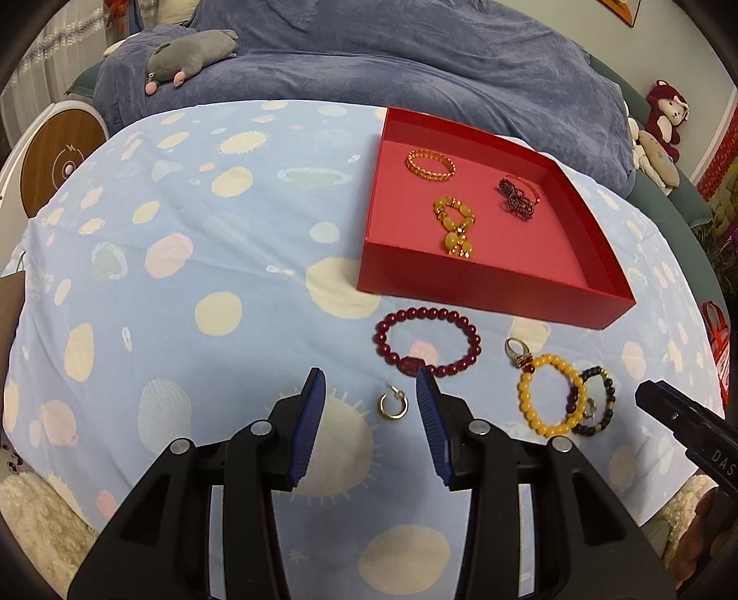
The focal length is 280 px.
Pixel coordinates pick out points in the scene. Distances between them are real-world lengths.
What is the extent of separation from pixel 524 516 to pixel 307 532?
0.132 m

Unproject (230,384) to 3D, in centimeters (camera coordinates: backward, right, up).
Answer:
(-14.5, -8.1, -4.9)

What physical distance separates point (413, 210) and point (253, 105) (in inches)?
14.06

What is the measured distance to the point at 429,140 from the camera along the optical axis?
310mm

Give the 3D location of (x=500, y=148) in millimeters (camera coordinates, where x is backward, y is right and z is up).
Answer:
(-301, 170, 195)

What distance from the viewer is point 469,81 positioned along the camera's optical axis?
79.7 centimetres

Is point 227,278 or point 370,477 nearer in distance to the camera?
point 370,477

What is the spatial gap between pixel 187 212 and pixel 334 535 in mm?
272

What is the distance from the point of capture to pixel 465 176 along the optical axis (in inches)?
11.78

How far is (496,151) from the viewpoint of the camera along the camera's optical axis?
0.306 m

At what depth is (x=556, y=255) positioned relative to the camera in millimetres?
249

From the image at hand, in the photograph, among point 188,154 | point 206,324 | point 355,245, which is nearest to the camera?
point 206,324

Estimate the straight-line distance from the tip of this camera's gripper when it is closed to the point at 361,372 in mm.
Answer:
33

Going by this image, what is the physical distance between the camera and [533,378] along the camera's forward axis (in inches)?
6.85

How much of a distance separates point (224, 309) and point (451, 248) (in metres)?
0.173

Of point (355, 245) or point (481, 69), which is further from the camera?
point (481, 69)

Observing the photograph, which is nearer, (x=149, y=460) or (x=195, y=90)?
(x=149, y=460)

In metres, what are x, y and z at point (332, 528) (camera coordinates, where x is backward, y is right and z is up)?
(-0.112, -0.019, -0.119)

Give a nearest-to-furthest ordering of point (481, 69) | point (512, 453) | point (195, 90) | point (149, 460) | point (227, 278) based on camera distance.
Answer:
point (512, 453), point (149, 460), point (227, 278), point (195, 90), point (481, 69)

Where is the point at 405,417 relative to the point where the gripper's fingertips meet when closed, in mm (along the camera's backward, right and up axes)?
(-21, 21, -32)

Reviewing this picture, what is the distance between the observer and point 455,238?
0.216m

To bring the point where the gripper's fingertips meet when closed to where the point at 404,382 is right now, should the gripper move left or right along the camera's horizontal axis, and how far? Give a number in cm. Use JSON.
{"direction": "right", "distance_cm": 2.1}

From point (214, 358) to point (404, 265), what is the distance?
0.128 metres

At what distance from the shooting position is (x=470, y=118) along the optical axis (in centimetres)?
70.9

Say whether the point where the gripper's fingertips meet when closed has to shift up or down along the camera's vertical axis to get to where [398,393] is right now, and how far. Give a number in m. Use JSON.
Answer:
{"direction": "down", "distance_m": 0.019}

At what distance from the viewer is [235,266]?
189 mm

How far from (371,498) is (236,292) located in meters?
0.153
